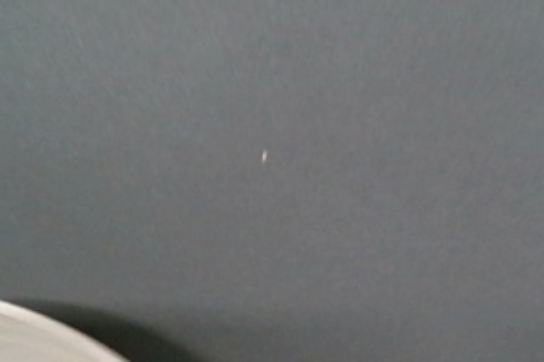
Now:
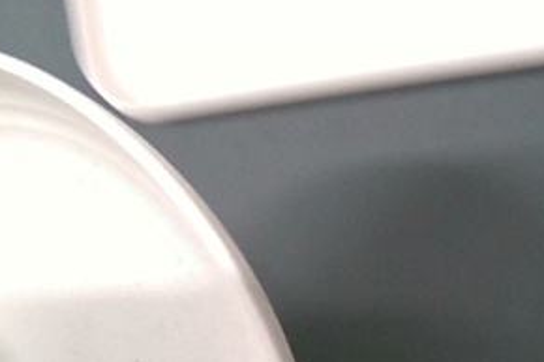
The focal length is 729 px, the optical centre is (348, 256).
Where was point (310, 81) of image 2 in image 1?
out of view
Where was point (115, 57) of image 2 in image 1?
out of view
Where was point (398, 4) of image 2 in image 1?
out of view
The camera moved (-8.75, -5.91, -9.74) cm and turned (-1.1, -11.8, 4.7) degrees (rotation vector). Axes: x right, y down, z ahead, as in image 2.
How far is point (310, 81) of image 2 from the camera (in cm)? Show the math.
In image 1: out of view, so can't triangulate
Depth: about 31.9 cm
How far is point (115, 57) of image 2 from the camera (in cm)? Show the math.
In image 1: out of view, so can't triangulate
Depth: about 34.9 cm
